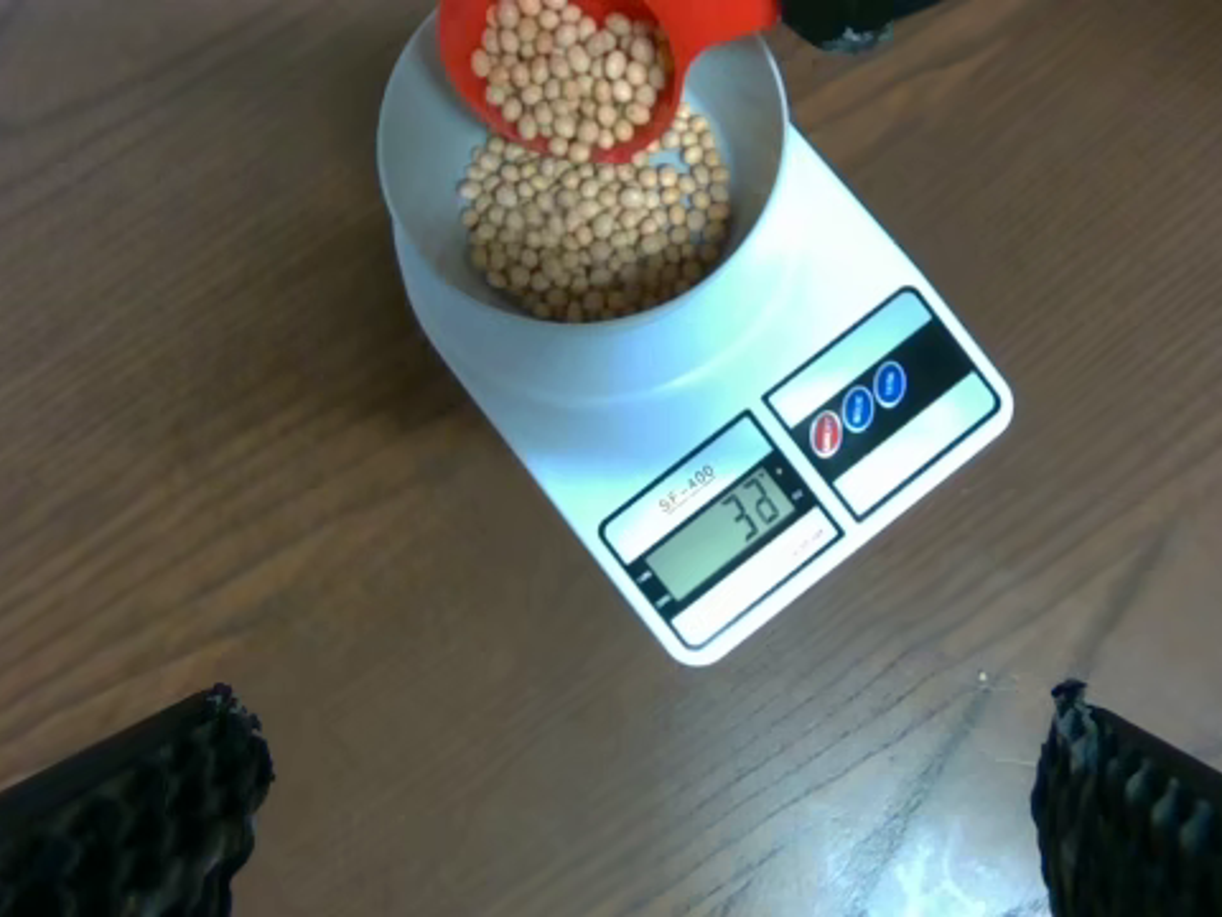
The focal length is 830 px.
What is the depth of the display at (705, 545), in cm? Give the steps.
Real size: about 5.2 cm
Endpoints: (662, 579), (780, 487)
Size in the image = sqrt((780 - 662)^2 + (579 - 487)^2) = 150 px
Depth = focal length * real size / size in the image = 830 * 5.2 / 150 = 28.8 cm
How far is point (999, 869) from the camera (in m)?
0.283
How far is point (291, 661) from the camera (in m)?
0.302
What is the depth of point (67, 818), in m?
0.068
